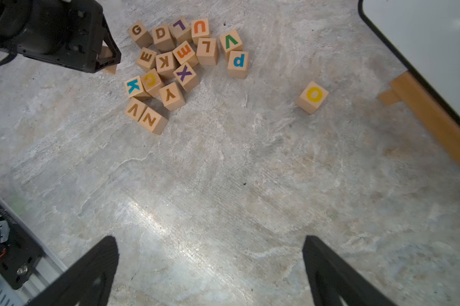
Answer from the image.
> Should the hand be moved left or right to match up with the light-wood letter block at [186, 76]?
Looks like left.
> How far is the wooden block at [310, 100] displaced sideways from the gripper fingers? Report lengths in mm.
135 mm right, more or less.
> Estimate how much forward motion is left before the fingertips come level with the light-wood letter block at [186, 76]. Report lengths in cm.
About 25.9 cm.
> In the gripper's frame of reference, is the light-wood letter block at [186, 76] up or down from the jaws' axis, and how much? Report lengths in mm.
Shift 26 mm up.
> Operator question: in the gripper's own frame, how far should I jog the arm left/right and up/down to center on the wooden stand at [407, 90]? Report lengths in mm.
It's 233 mm right and 27 mm up.
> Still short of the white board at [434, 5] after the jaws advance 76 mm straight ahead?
yep
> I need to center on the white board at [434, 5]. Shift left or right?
Right!
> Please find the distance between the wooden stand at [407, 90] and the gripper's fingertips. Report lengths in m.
Close to 0.291 m.
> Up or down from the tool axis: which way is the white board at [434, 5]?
It's up in the gripper's frame.
